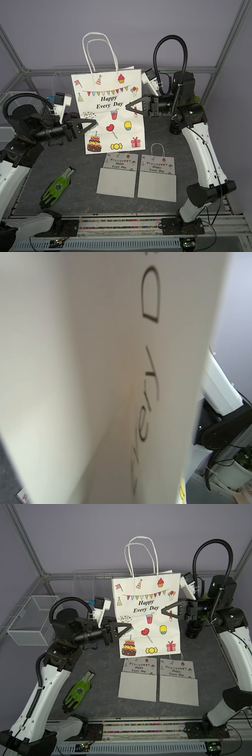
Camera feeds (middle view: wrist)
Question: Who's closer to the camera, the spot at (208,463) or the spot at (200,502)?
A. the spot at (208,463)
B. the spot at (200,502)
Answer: B

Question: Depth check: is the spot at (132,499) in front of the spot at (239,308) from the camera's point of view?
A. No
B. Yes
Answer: B

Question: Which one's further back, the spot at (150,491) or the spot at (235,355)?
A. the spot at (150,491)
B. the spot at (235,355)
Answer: B

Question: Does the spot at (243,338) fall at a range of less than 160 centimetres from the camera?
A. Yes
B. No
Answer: A

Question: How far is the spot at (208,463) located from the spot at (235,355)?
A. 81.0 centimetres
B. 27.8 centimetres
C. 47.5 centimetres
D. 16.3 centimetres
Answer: C

